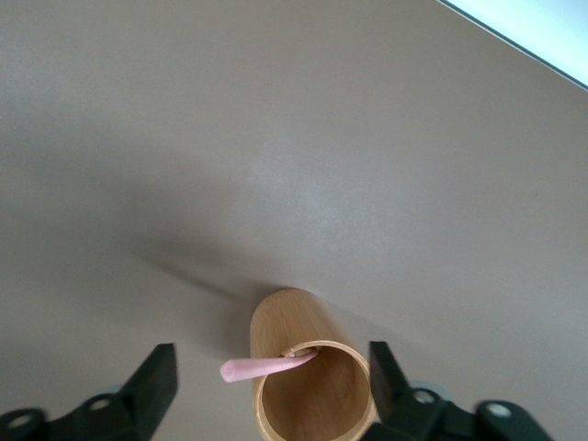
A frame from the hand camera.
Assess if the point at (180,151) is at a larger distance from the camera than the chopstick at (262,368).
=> Yes
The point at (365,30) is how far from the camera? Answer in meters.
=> I'd estimate 0.323 meters.
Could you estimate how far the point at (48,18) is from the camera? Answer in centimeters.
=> Depth: 29.0 centimeters.
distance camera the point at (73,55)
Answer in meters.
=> The camera is 0.295 meters from the point at (73,55).
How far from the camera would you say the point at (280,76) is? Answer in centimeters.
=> Estimated at 31.8 centimeters.
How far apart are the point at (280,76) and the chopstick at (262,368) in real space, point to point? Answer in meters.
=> Roughly 0.244 meters.
